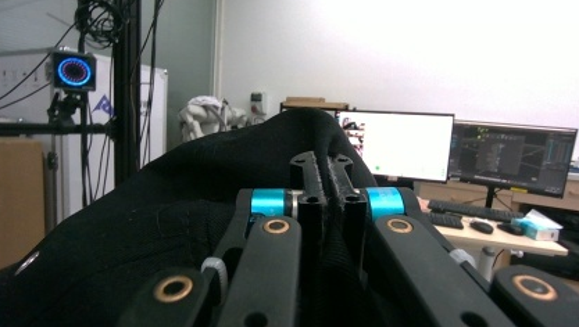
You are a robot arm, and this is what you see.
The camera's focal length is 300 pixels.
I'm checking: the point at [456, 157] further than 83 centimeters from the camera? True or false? True.
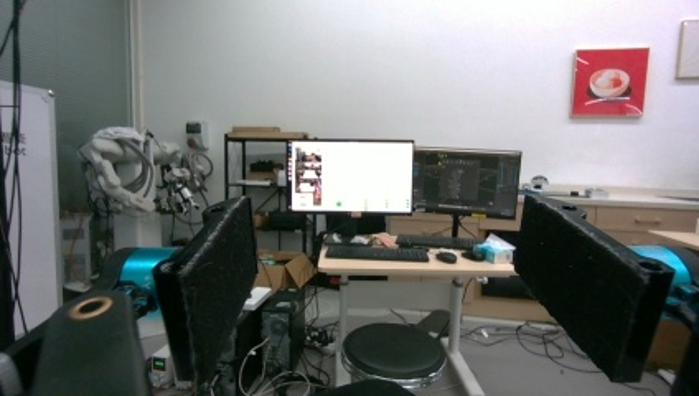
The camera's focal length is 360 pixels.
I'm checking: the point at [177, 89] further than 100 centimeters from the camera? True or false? True.
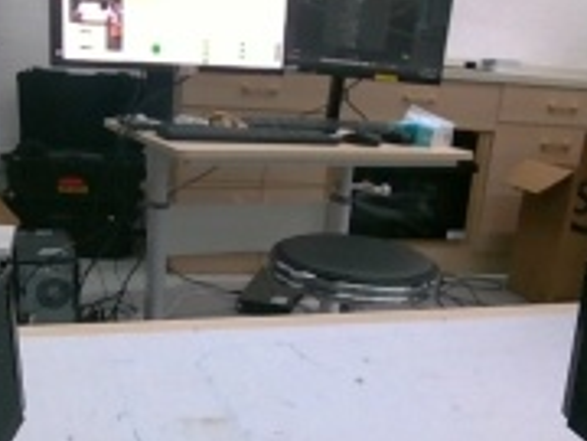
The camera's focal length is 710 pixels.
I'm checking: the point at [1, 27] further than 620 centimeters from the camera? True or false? False.
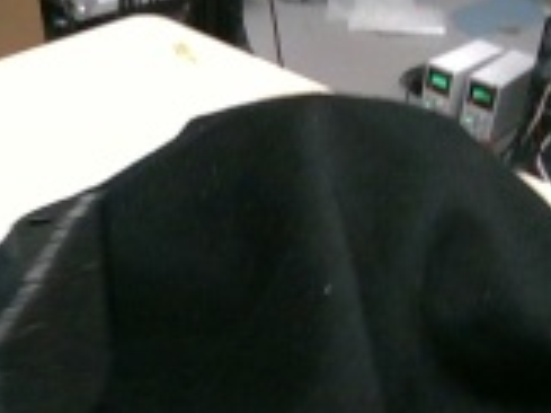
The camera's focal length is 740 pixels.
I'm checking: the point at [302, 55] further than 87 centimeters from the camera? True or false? True.
